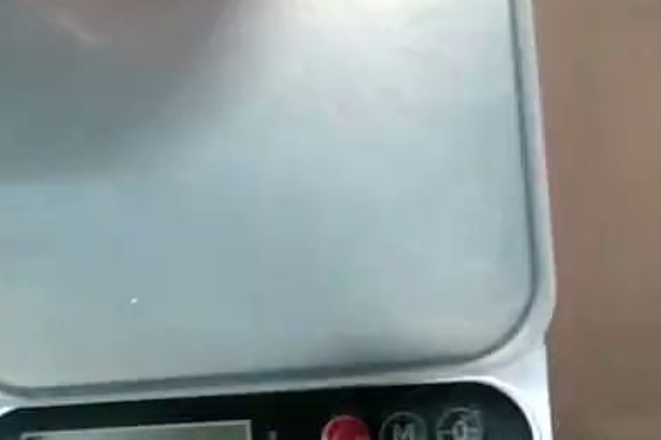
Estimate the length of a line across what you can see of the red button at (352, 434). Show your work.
Physical size ≈ 1.2 cm
Edge pixels: (322, 434), (369, 434)
Size in pixels = 369 - 322 = 47 px
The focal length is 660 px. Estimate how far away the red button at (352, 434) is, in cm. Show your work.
Depth = focal length * physical size / size in pixels = 660 * 1.2 / 47 = 16.9 cm
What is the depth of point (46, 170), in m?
0.145
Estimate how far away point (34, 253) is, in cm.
14.4
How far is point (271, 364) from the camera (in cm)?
14.8
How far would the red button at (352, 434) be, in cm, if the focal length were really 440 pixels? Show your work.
Depth = focal length * physical size / size in pixels = 440 * 1.2 / 47 = 11.2 cm
